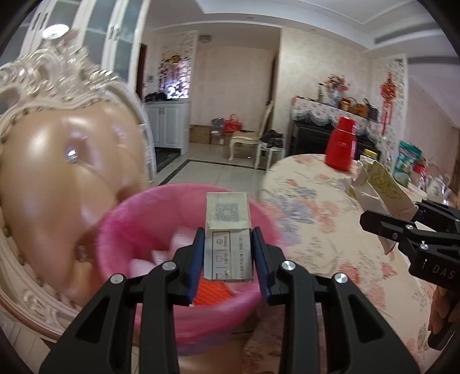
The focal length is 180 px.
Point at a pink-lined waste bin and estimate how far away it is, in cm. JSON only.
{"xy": [134, 218], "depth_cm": 25.4}
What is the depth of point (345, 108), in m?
2.070
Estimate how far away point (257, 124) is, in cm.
385.6
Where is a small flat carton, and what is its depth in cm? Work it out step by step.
Location: (228, 230)
Edges: (205, 237), (250, 237)
Apparent span = 250 − 205 = 45 px
True span ≈ 2.9 cm
Distance from the camera = focal length × true span / apparent span = 180 × 2.9 / 45 = 11.6 cm
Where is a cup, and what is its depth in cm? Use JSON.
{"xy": [373, 184], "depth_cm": 12.6}
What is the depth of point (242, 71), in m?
3.364
